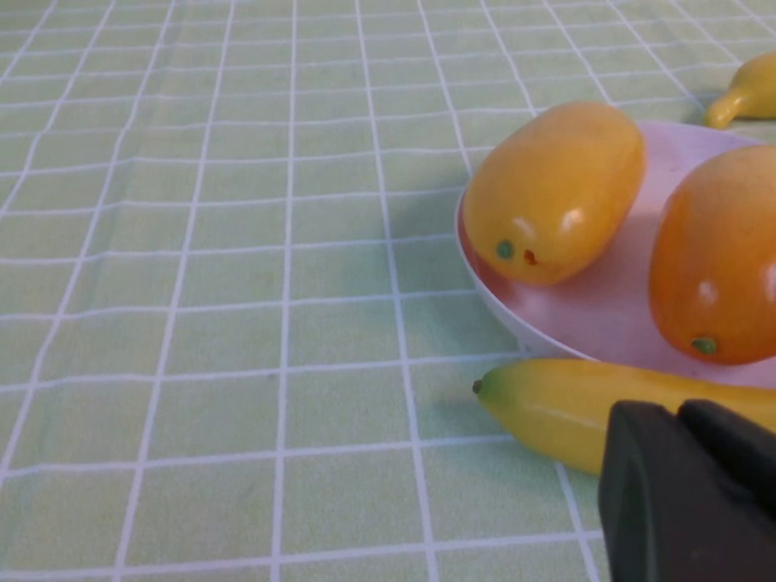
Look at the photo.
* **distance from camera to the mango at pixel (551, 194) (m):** 0.27
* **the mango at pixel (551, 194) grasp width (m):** 0.06
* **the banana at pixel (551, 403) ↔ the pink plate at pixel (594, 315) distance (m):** 0.08
